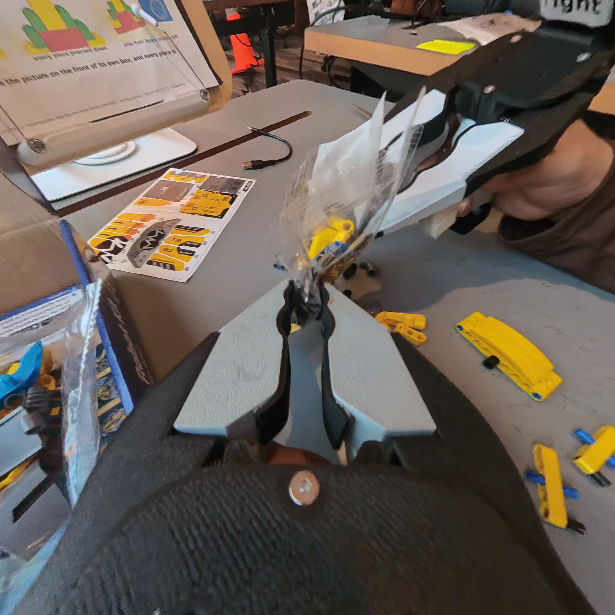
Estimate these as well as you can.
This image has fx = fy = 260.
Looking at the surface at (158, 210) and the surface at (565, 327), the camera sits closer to the surface at (565, 327).
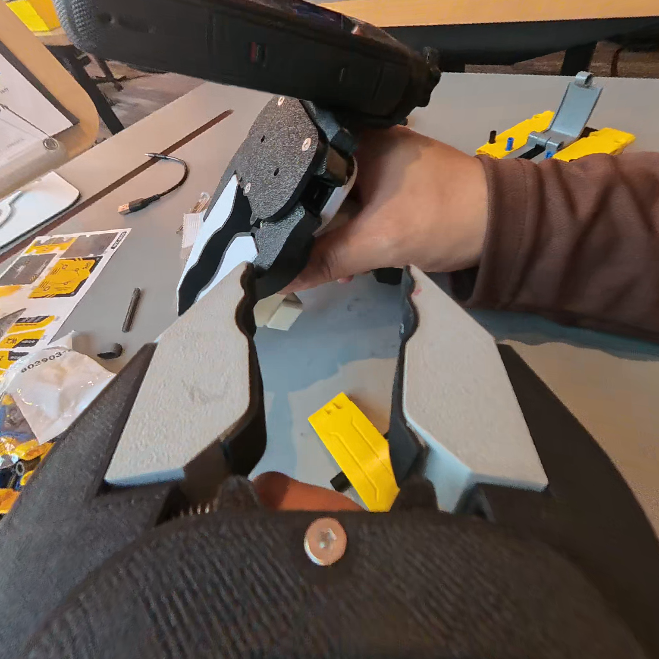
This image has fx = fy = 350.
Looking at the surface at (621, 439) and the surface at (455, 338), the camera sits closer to the surface at (455, 338).
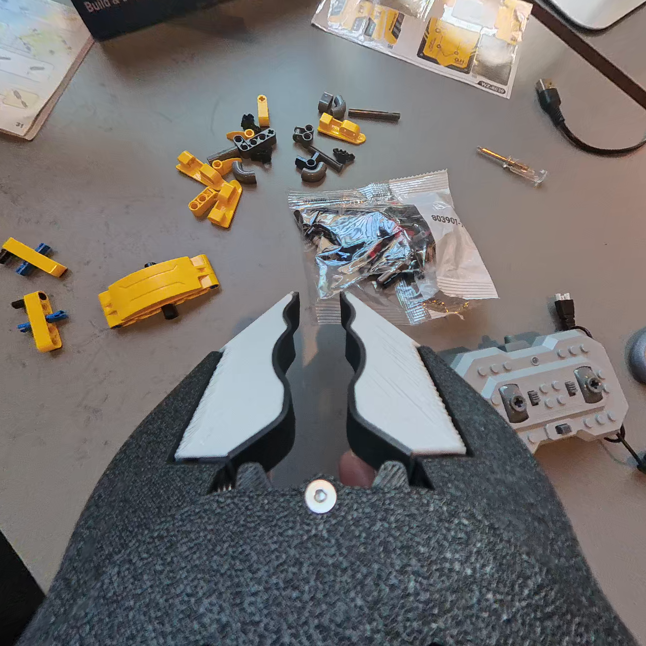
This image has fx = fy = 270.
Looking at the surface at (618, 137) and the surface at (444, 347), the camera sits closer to the surface at (444, 347).
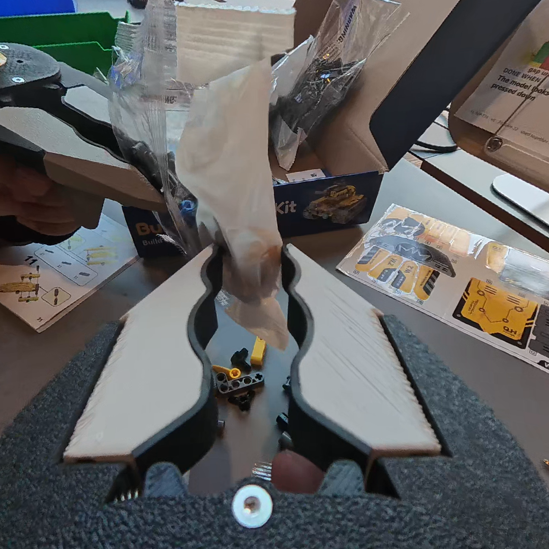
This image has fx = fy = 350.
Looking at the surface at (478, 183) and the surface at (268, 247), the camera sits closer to the surface at (268, 247).
